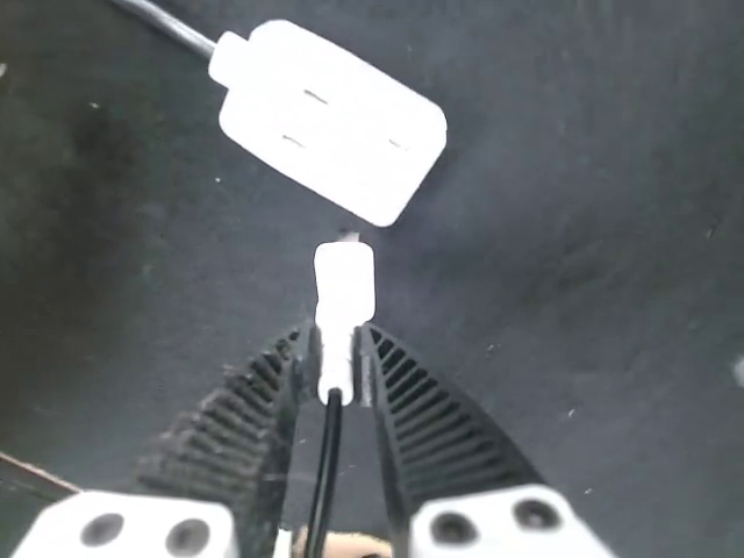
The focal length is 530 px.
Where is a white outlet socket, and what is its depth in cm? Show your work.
Location: (331, 122)
Edge pixels: (214, 52), (423, 177)
Size in pixels = √((423 − 214)² + (177 − 52)²) = 244 px
Physical size ≈ 5.7 cm
Distance = focal length × physical size / size in pixels = 530 × 5.7 / 244 = 12.4 cm
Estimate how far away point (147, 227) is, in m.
0.159
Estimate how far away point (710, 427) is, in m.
0.184
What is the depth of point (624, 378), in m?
0.176
